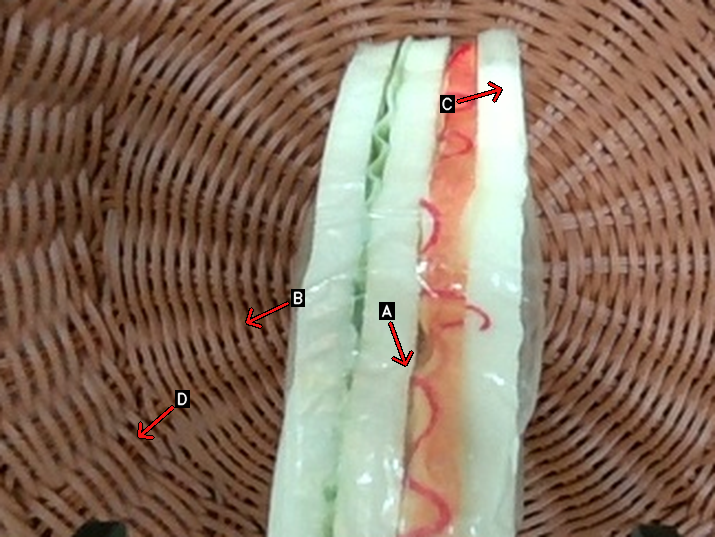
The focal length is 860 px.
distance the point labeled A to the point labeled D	0.137 metres
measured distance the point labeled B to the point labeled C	0.112 metres
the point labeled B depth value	0.274 metres
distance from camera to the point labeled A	0.178 metres
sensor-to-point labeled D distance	0.284 metres
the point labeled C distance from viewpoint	0.213 metres
